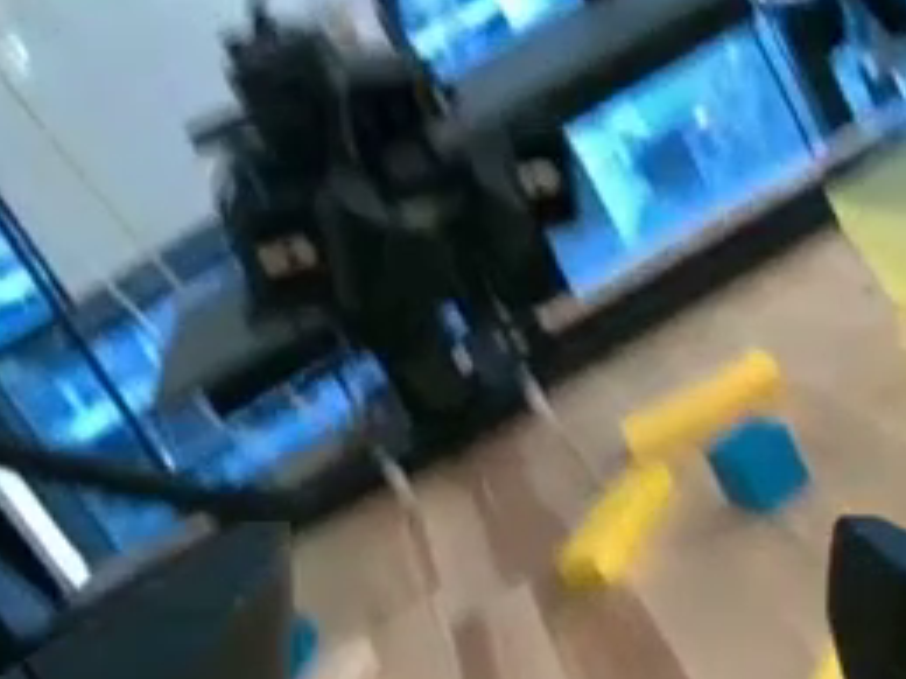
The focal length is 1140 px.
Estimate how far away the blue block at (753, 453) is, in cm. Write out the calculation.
Actual size ≈ 4.0 cm
Edges: (739, 425), (779, 506)
Size in the image = sqrt((779 - 739)^2 + (506 - 425)^2) = 90 px
Depth = focal length * actual size / size in the image = 1140 * 4.0 / 90 = 50.7 cm
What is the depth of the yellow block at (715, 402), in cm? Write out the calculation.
Actual size ≈ 8.8 cm
Edges: (632, 447), (777, 370)
Size in the image = sqrt((777 - 632)^2 + (447 - 370)^2) = 164 px
Depth = focal length * actual size / size in the image = 1140 * 8.8 / 164 = 61.2 cm
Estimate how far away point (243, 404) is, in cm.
114.7
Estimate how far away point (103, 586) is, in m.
0.833
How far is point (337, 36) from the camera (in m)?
0.622
